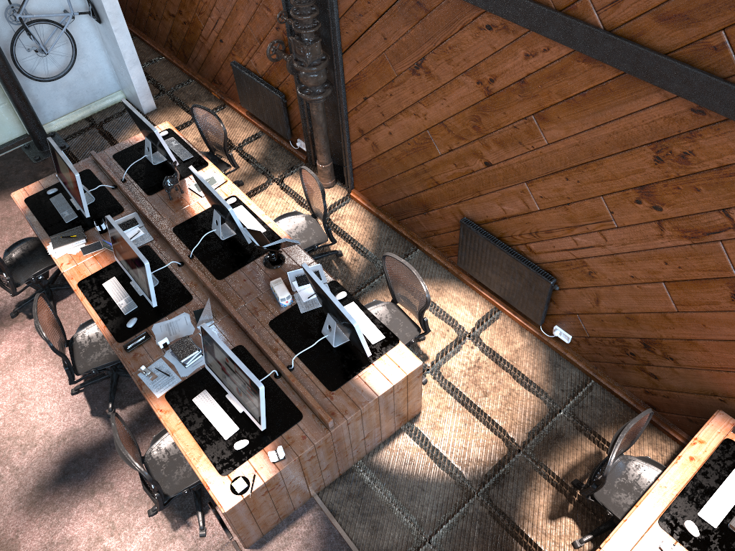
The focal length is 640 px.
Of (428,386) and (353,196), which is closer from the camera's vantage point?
(428,386)

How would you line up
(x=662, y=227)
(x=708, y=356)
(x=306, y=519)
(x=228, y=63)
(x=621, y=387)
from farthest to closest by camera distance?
1. (x=228, y=63)
2. (x=621, y=387)
3. (x=306, y=519)
4. (x=708, y=356)
5. (x=662, y=227)

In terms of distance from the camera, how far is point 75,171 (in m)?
5.56

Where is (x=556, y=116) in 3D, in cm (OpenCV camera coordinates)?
(126, -106, 424)

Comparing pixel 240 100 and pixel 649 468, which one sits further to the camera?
pixel 240 100

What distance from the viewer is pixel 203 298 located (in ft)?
17.3

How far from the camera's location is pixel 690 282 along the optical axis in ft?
13.6

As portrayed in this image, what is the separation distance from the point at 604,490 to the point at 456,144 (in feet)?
9.28

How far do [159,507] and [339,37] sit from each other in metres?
4.11

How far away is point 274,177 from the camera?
7.36 metres

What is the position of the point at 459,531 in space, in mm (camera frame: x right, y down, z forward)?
(677, 1883, 4671)

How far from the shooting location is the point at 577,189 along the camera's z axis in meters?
4.46

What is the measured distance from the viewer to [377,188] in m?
6.61

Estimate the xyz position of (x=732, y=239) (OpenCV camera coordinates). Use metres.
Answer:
(2.14, -0.21, 3.73)

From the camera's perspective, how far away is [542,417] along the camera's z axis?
523cm

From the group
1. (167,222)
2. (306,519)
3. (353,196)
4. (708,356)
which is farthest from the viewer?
(353,196)

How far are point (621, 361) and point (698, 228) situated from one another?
1570 millimetres

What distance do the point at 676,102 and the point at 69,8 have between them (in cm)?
673

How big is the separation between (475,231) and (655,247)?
5.41 ft

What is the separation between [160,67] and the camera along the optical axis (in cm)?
903

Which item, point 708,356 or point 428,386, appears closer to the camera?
point 708,356

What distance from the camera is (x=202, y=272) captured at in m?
5.46

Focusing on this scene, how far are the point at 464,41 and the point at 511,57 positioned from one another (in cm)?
43
